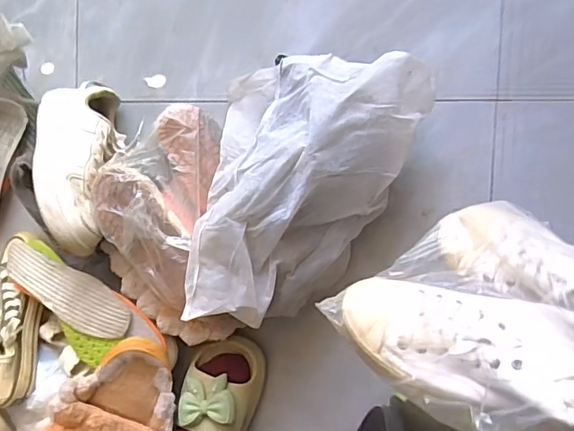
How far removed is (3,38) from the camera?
36.9 centimetres

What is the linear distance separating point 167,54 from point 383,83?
33.2 centimetres

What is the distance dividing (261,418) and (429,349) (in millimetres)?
361

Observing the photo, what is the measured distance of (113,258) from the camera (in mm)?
684

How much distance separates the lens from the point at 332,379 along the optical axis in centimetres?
70.0

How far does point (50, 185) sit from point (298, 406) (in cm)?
44.5

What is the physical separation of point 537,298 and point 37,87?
2.368ft

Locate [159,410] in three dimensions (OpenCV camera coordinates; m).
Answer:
(-0.166, 0.254, 0.661)

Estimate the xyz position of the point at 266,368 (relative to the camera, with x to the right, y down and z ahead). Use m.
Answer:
(-0.029, 0.215, 0.716)

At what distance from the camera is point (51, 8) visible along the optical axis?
0.749 meters

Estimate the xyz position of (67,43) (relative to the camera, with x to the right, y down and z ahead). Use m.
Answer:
(-0.328, -0.256, 0.751)

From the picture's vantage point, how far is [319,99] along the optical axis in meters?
0.555

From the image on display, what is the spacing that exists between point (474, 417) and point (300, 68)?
1.349 feet

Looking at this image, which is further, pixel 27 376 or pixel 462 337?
pixel 27 376

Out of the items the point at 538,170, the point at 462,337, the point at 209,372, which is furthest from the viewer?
the point at 209,372

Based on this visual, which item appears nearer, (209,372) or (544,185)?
(544,185)

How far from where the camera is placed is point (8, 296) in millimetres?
731

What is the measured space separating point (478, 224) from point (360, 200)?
0.453 feet

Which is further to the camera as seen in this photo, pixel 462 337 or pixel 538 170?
pixel 538 170

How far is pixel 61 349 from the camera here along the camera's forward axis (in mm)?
719

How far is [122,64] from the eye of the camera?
0.737 metres

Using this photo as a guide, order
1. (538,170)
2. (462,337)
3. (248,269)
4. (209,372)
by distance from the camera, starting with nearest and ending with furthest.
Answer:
1. (462,337)
2. (248,269)
3. (538,170)
4. (209,372)

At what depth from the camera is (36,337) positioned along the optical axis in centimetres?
70.8
